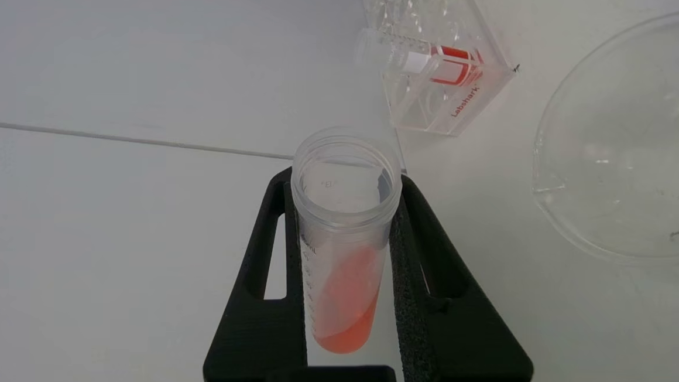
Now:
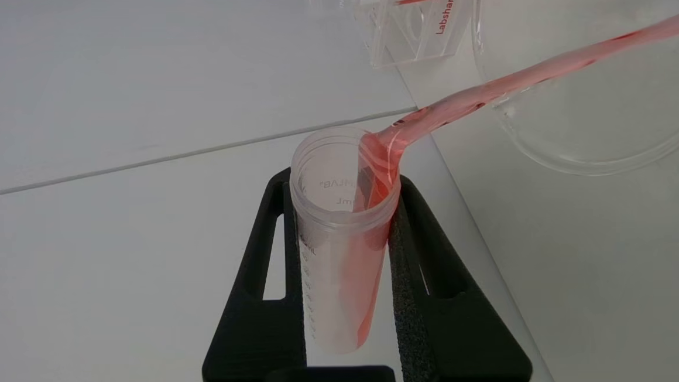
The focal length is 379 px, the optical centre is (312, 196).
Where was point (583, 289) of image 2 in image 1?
hidden
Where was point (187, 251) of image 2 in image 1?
[162, 239]
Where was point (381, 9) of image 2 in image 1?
[418, 79]
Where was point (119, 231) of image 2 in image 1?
[95, 200]
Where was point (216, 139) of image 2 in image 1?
[218, 140]
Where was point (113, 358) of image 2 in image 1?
[52, 331]
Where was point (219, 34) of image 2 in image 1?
[245, 45]
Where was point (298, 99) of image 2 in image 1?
[304, 129]
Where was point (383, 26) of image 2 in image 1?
[413, 94]
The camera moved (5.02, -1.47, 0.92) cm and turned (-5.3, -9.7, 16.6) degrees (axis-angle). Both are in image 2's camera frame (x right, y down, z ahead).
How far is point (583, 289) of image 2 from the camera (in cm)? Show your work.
Same point in image 1: hidden, so can't triangulate
Depth by eye ≈ 26.4 cm
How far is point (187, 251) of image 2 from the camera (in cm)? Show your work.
Same point in image 1: (162, 239)
Lens distortion: small
Corrected for the turn = (162, 239) rotated by (5.3, 9.7, -16.6) degrees = (245, 233)
Disparity in x = 245 - 187 = 58 px
Pixels from centre = 245 - 312 = -67 px
Depth = (focal length × move right - pixels from centre × move ahead) / disparity = (379 × 5.02 - (-67) × 0.92) / 58 = (1902.58 - (-61.64)) / 58 = 1964.22 / 58 = 33.9 cm
